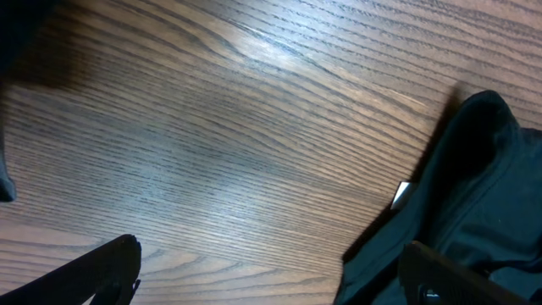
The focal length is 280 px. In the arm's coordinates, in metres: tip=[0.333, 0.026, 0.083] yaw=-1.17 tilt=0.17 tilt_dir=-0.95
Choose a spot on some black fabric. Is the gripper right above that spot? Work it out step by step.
Black fabric: pixel (471, 212)
Spot straight below the gripper: (247, 147)
Gap right in the picture ≈ 0.179 m
Gap up in the picture ≈ -0.063 m
Picture right, in the arm's axes = (cos(yaw), sin(yaw)) = (cos(-1.17), sin(-1.17)) = (0.390, -0.921)
Picture up, in the arm's axes = (-sin(yaw), cos(yaw)) = (0.921, 0.390)
Move = gap right * picture right + gap up * picture up = 0.179 * (0.390, -0.921) + (-0.063) * (0.921, 0.390) = (0.012, -0.189) m
Target = tip + move = (0.333, 0.026) + (0.012, -0.189) = (0.345, -0.163) m
Distance to move = sqrt(0.012^2 + (-0.189)^2) = 0.189 m
Lined up (within 0.02 m)? 0.189 >= 0.02, so no
